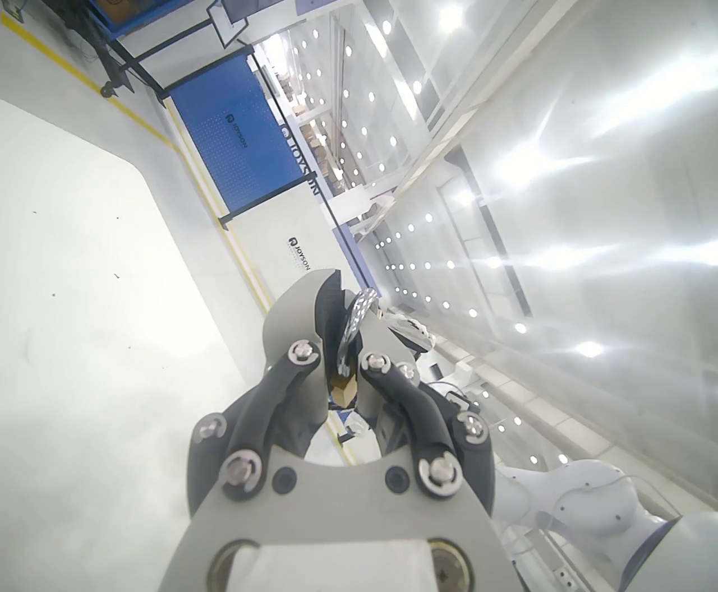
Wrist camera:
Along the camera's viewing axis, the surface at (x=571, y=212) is 340 cm out.
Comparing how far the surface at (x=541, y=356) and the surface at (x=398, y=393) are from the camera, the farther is the surface at (x=541, y=356).
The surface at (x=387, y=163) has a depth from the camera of 670 cm.
